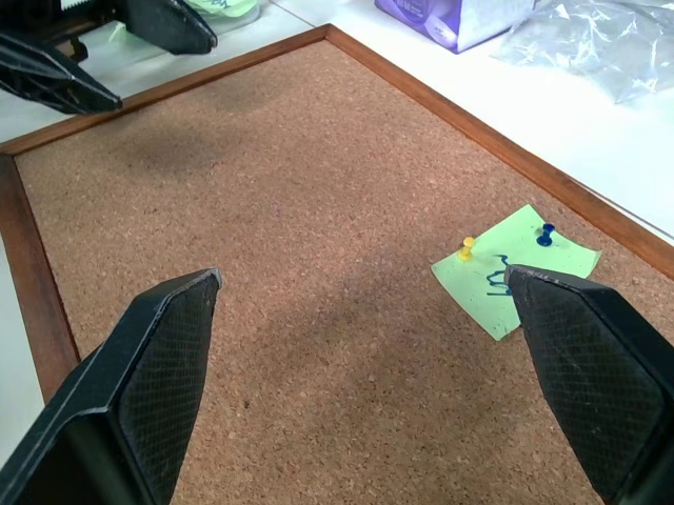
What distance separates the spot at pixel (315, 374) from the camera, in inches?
7.3 in.

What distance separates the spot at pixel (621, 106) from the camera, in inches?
11.9 in.

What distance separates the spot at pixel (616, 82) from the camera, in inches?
12.3 in.

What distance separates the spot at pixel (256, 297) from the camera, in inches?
8.3 in.

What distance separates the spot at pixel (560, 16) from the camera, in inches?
13.4 in.

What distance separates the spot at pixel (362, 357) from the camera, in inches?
7.5 in.

